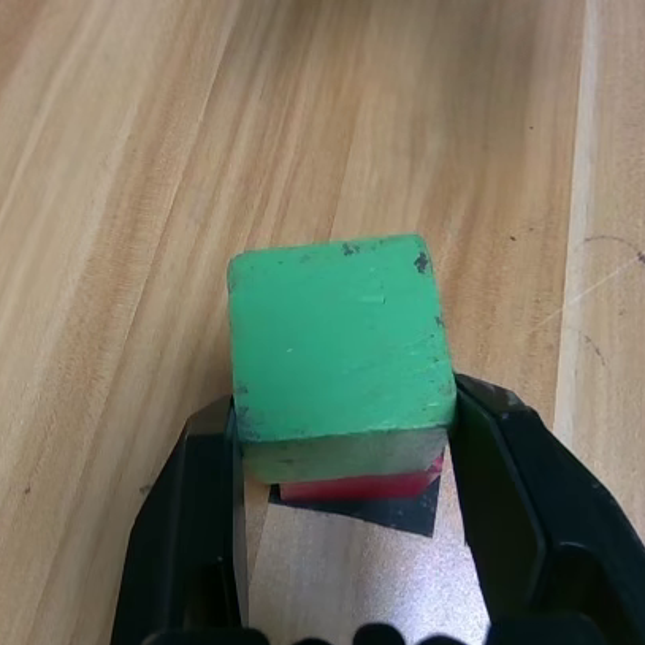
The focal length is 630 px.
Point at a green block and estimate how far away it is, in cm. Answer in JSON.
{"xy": [344, 381], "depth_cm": 11.6}
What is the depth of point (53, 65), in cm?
24.8
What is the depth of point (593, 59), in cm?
24.1
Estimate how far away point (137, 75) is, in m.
0.245
